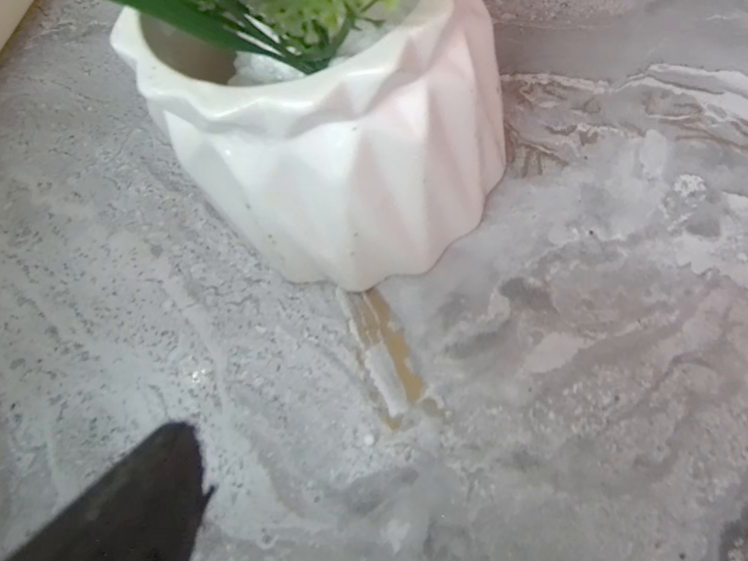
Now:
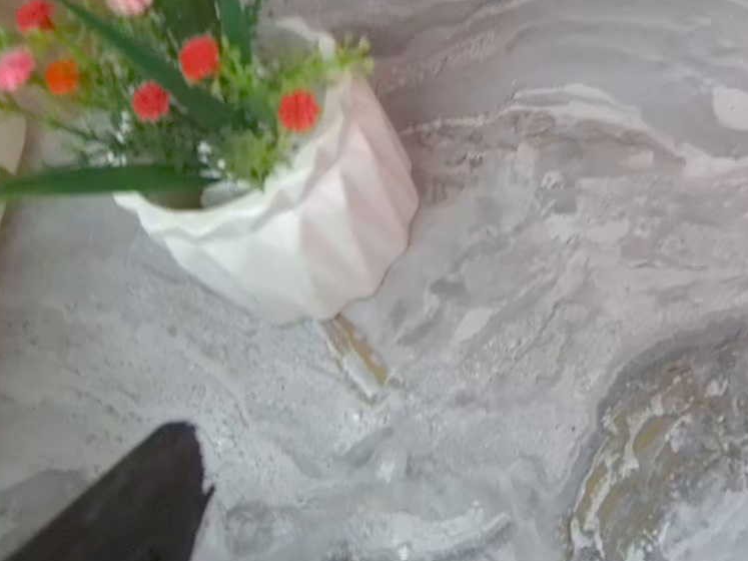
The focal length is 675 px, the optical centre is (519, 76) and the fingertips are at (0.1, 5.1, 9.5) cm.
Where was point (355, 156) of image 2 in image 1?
[452, 73]
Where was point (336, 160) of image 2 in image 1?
[427, 69]
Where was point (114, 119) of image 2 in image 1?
out of view
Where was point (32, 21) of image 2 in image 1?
out of view
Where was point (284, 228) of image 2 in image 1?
[333, 145]
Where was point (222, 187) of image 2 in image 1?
[261, 64]
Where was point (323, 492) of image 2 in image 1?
[302, 537]
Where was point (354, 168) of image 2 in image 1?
[447, 89]
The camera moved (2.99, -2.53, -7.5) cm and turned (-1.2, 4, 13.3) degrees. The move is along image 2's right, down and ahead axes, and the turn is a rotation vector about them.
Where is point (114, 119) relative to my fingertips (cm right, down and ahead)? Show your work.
Same point in image 1: out of view, so can't triangulate
Estimated depth ≈ 19.3 cm
Right of the camera = (x - centre x) · depth / focal length = (114 - 519) · 19.3 / 675 = -11.6 cm
Down from the camera = (y - centre y) · depth / focal length = (119 - 76) · 19.3 / 675 = 1.2 cm
Offset = (right, down, depth) - fingertips = (-11.6, 1.2, 19.3) - (0.1, 5.1, 9.5) = (-11.7, -3.9, 9.8) cm
Between the fingers? no
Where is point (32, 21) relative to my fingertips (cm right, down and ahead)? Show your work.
Same point in image 1: out of view, so can't triangulate
Estimated depth ≈ 16.2 cm
Right of the camera = (x - centre x) · depth / focal length = (32 - 519) · 16.2 / 675 = -11.7 cm
Down from the camera = (y - centre y) · depth / focal length = (21 - 76) · 16.2 / 675 = -1.3 cm
Offset = (right, down, depth) - fingertips = (-11.7, -1.3, 16.2) - (0.1, 5.1, 9.5) = (-11.8, -6.4, 6.7) cm
Between the fingers? no
